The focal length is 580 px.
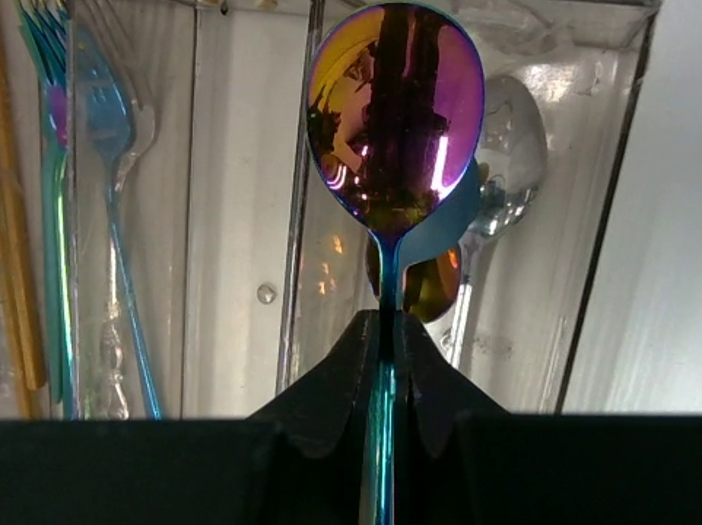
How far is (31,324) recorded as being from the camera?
0.29 m

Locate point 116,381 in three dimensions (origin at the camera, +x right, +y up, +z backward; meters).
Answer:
(-0.110, -0.056, -0.278)

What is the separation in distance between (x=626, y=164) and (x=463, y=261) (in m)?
0.06

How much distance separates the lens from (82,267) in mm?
270

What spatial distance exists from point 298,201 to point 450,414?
14.8 centimetres

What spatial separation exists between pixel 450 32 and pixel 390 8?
0.01 metres

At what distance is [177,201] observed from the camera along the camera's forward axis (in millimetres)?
242

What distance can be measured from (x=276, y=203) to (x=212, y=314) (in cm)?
5.9

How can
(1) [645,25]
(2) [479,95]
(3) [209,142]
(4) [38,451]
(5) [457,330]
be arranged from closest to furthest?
1. (4) [38,451]
2. (2) [479,95]
3. (1) [645,25]
4. (5) [457,330]
5. (3) [209,142]

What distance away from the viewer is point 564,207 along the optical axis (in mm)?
184

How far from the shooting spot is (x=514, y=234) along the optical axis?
0.19 m

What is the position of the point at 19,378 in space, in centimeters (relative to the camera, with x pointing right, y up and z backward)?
(-16.7, -5.8, -30.0)

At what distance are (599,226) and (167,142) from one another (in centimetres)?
16.9

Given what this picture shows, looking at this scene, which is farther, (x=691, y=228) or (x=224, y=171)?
(x=224, y=171)

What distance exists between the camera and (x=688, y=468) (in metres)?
0.03

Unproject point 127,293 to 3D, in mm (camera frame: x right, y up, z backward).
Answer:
(-100, -14, -263)

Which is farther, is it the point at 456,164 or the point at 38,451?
the point at 456,164

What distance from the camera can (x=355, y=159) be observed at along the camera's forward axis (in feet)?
0.40

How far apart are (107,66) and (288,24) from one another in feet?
0.27

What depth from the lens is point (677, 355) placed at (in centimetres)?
18.2

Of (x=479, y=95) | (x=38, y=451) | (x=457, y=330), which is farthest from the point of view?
(x=457, y=330)

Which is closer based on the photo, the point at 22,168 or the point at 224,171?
the point at 224,171

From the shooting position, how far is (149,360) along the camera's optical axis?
0.878 feet
